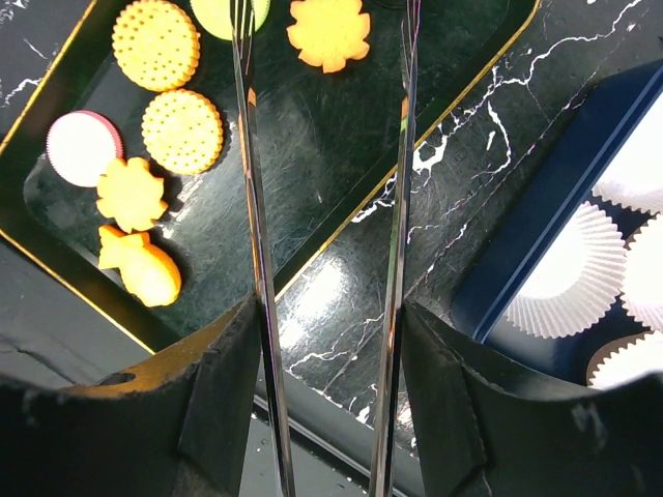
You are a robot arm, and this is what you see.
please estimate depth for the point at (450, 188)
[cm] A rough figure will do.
25 cm

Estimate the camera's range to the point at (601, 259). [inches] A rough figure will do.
9 in

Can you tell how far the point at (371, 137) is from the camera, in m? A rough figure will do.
0.24 m

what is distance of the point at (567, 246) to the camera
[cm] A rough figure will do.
23 cm

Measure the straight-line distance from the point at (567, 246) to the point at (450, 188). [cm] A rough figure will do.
7 cm

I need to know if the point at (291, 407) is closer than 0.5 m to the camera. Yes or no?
yes

